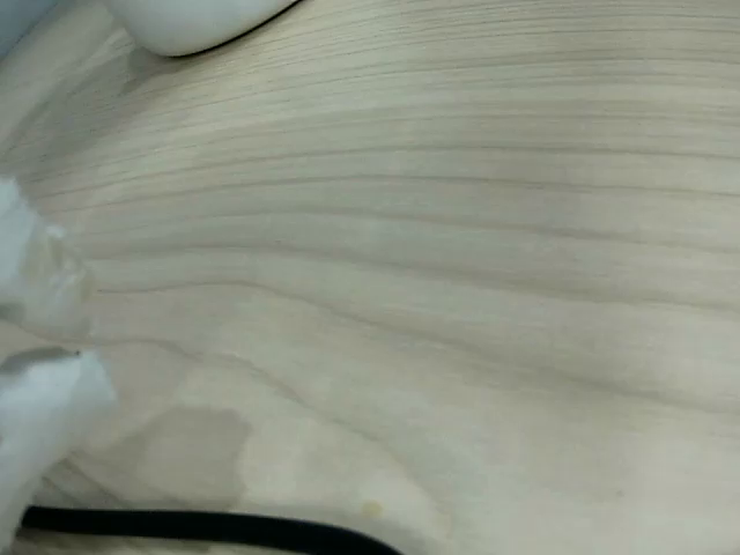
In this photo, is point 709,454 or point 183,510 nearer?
point 709,454

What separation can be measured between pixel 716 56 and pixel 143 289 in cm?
11.2

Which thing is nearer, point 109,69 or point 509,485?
point 509,485

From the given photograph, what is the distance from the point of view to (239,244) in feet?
0.380

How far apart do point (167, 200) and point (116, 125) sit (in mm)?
58

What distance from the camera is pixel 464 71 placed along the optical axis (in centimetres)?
12.2

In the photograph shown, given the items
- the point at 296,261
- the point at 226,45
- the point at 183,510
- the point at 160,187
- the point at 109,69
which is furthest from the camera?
the point at 109,69

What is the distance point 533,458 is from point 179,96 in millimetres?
137

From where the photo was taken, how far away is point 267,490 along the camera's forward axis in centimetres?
8.4

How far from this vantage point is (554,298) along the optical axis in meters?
0.085

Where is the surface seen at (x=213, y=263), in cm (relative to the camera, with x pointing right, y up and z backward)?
(-3.3, 0.5, -11.6)

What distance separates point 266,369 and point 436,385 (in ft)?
0.087

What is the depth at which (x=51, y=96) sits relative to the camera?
22.9 centimetres

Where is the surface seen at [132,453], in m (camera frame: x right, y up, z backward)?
(-0.042, -0.025, -0.096)

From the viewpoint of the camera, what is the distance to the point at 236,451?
0.089m

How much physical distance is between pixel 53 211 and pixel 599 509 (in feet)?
0.502

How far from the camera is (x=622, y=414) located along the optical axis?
0.236 feet

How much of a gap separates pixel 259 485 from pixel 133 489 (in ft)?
0.077

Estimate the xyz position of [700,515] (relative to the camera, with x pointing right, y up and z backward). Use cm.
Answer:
(3.1, -2.3, -6.1)

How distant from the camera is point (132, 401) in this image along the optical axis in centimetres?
10.3

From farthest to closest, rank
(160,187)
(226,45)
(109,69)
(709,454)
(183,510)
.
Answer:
(109,69)
(226,45)
(160,187)
(183,510)
(709,454)

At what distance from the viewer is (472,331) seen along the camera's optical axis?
87mm

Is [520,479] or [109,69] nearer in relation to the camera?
[520,479]
